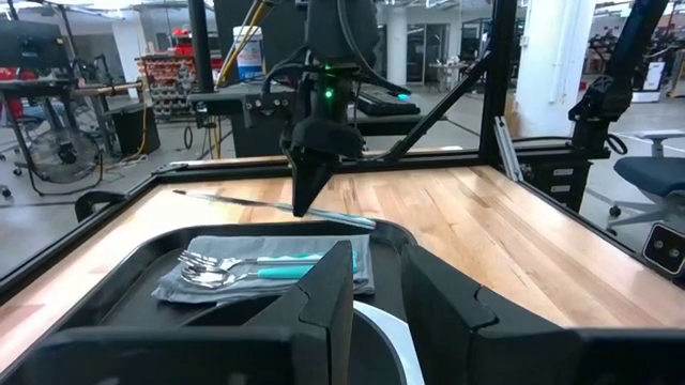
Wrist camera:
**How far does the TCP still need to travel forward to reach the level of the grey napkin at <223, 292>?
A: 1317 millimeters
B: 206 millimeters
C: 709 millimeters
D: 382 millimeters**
B

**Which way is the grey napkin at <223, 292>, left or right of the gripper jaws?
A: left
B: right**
A

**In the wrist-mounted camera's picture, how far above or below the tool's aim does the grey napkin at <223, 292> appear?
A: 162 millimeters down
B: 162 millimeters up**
A

